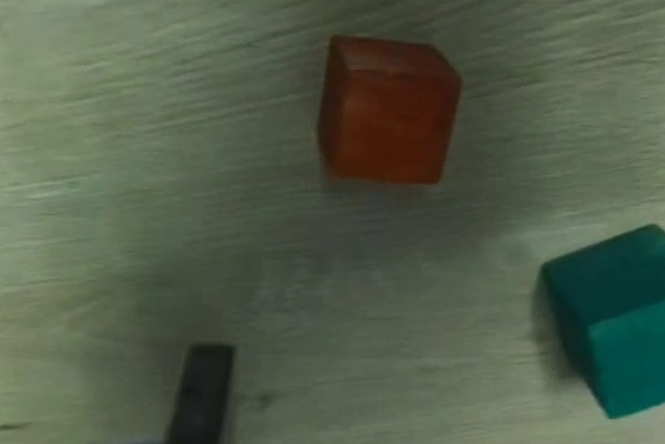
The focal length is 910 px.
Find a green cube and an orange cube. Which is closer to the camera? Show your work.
Green cube: pixel (633, 296), depth ≈ 34.6 cm
Orange cube: pixel (389, 97), depth ≈ 29.3 cm
Compare the depths: 29.3 < 34.6
Answer: orange cube
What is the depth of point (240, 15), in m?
0.312
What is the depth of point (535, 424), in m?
0.424
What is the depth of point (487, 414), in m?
0.417
